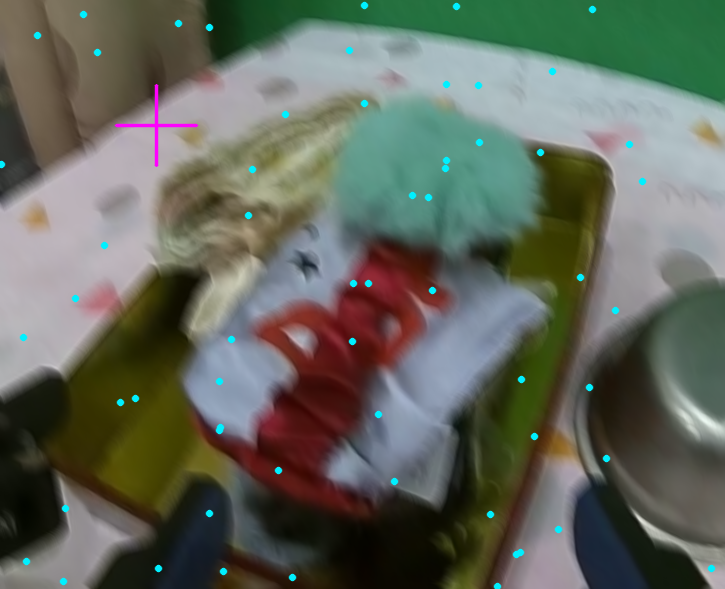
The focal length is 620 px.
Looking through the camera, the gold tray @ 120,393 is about 24.8 centimeters away.
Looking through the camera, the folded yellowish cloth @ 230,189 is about 23.0 centimeters away.
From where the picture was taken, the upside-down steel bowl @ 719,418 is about 17.6 centimeters away.
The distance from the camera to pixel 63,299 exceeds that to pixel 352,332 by 15.1 centimeters.
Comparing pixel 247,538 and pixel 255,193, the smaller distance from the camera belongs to pixel 247,538.
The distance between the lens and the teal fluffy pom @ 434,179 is 17.9 centimeters.
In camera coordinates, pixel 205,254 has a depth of 24.2 centimeters.
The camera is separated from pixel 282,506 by 18.6 centimeters.
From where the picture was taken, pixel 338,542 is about 19.5 centimeters away.
